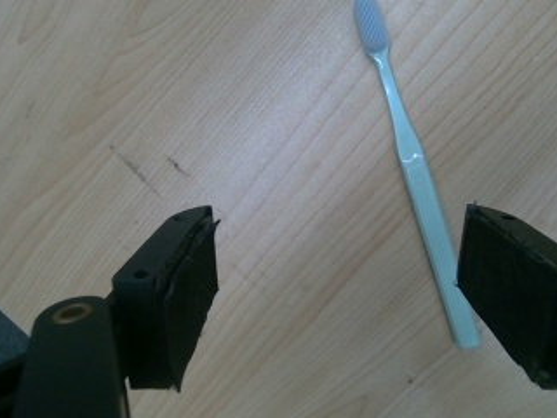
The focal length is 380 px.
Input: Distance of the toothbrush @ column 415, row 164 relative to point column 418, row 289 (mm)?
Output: About 69 millimeters
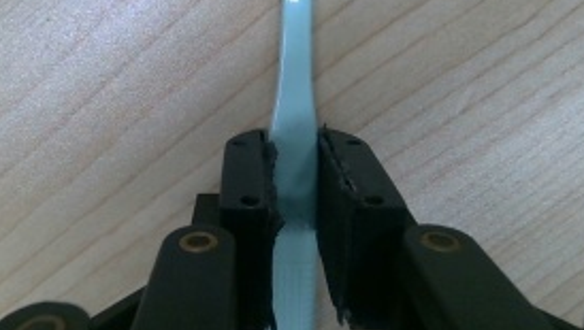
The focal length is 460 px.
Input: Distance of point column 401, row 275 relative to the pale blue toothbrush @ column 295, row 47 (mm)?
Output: About 52 millimeters
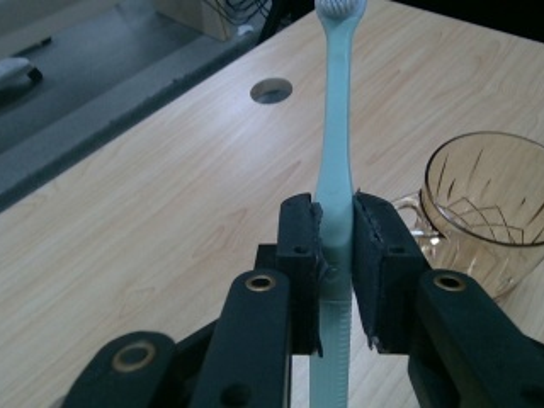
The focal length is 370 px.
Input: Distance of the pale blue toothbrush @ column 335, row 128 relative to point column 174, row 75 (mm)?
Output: About 1557 millimeters
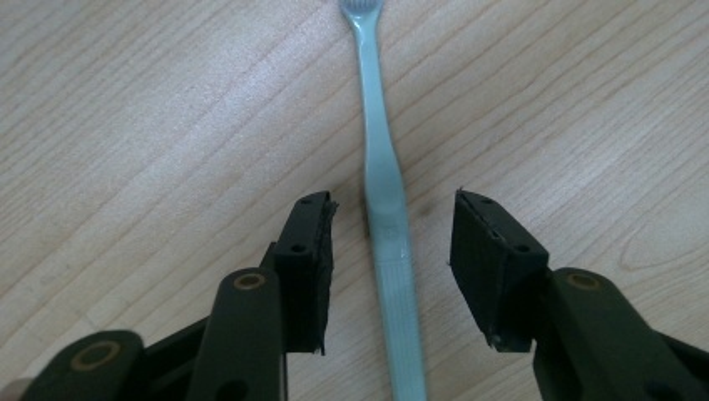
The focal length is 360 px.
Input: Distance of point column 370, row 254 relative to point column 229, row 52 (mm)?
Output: About 79 millimeters
